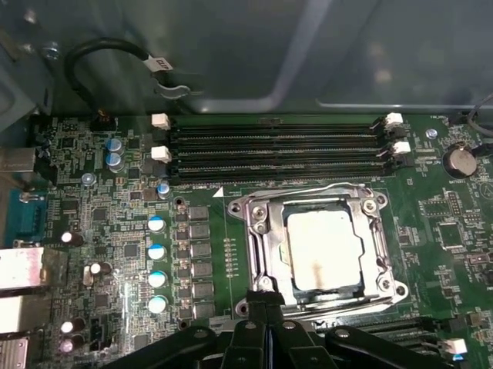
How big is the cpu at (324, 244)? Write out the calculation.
Physical size ≈ 4.4 cm
Endpoints: (319, 211), (331, 288)
Apparent size = √((331 − 319)² + (288 − 211)²) = 78 px
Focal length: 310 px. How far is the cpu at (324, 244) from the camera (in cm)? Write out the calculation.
Depth = focal length × physical size / apparent size = 310 × 4.4 / 78 = 17.5 cm
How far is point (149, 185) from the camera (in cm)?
17.8
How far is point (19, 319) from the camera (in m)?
0.126
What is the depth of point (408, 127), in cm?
21.9
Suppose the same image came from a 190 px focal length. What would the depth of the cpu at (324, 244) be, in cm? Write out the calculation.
Depth = focal length × physical size / apparent size = 190 × 4.4 / 78 = 10.7 cm
